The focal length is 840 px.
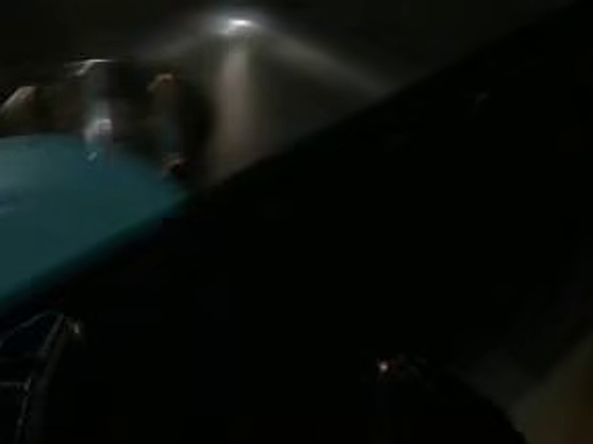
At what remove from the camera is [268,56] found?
64.9cm

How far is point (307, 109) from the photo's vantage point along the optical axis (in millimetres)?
613

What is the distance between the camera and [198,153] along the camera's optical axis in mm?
527

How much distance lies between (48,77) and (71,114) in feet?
0.087

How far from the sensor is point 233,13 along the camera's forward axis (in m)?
0.649

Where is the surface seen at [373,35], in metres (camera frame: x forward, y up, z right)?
(0.620, 0.134, 0.054)

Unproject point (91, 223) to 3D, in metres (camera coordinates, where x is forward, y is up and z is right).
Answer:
(0.426, 0.000, -0.107)

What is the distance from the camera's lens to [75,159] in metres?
0.446

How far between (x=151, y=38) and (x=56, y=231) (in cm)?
25.1

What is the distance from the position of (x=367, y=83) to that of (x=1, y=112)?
10.44 inches

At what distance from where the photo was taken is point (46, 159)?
1.451 feet

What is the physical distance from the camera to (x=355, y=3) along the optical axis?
2.032 feet

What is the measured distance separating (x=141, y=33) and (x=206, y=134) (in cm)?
14.0

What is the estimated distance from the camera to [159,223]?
14.5 cm

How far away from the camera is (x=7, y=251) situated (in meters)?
0.415

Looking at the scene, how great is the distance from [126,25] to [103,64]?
0.106m

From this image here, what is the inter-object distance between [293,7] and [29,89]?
23.3 centimetres

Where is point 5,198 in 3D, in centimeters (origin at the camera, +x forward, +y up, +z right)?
(43.4, 1.3, -15.6)
